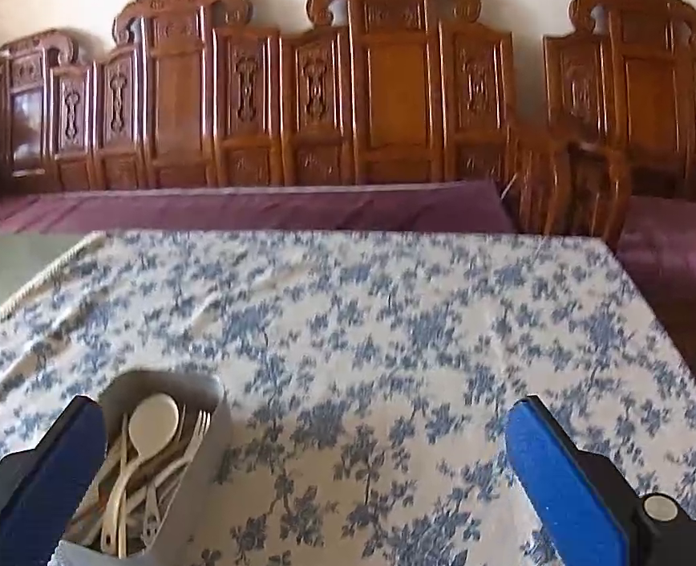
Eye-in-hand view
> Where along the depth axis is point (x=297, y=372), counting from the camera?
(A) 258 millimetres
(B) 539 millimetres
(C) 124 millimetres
B
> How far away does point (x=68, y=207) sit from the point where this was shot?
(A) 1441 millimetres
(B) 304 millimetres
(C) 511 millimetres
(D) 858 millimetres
A
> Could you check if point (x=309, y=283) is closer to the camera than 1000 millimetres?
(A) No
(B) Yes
B
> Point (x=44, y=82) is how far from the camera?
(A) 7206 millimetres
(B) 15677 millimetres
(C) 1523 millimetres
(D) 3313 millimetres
C
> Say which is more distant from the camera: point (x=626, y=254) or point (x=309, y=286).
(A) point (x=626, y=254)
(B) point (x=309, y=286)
A
